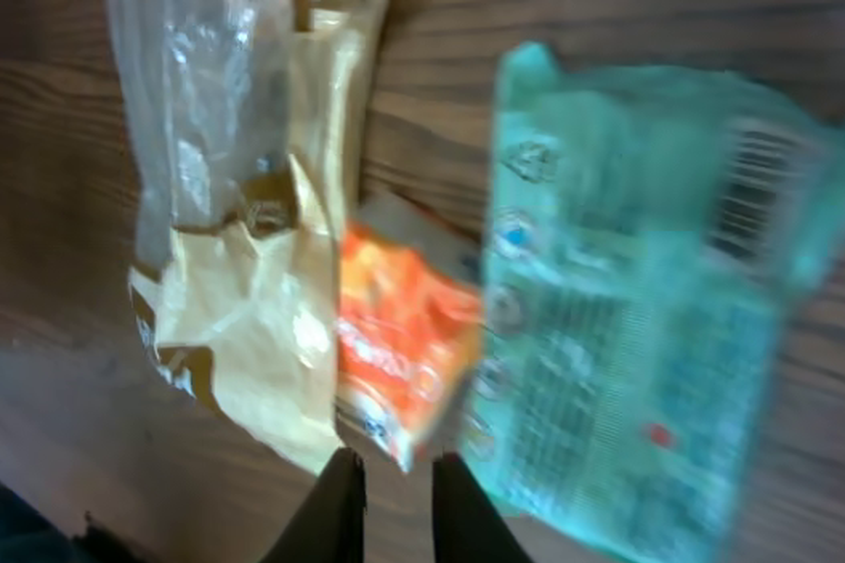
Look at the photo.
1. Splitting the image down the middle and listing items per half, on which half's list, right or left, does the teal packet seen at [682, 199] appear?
right
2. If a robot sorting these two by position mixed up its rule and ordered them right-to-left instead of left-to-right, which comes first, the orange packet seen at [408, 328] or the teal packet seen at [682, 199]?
the teal packet
